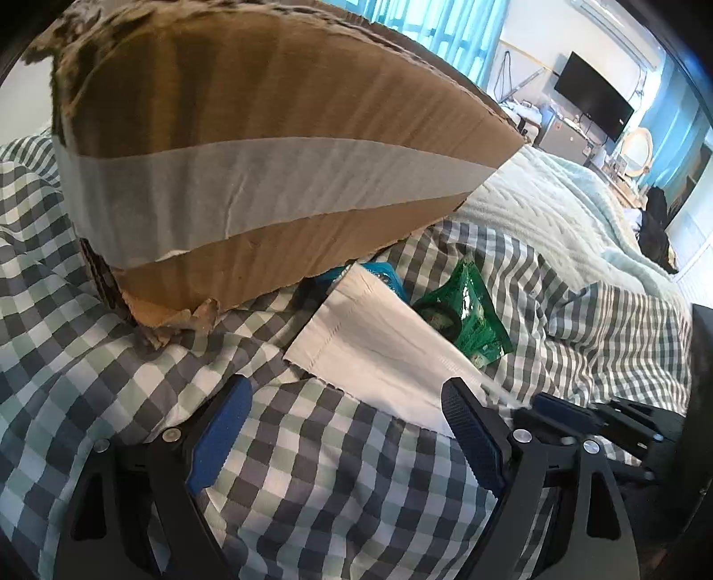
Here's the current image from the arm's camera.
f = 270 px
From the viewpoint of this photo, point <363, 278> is 155 millimetres away.
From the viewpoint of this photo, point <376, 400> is 133 millimetres away.
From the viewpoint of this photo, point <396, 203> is 112 millimetres away.
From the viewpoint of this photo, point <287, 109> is 35 millimetres away.
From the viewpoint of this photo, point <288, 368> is 131 millimetres away.
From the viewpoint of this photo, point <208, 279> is 71 millimetres away.
